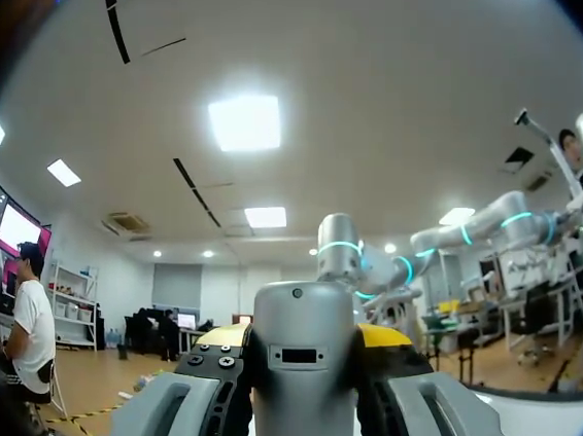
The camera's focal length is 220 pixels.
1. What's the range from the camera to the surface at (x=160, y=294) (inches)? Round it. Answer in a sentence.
From the viewpoint of this photo, the surface at (x=160, y=294) is 179 inches away.
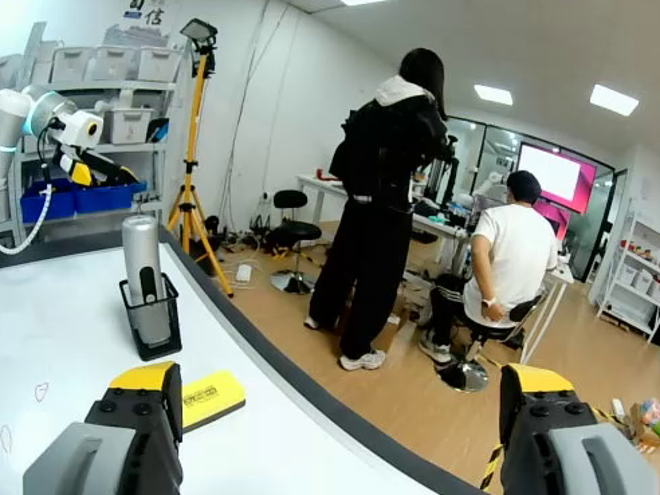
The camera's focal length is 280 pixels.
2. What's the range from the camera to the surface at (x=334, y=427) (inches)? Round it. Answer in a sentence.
From the viewpoint of this photo, the surface at (x=334, y=427) is 12 inches away.
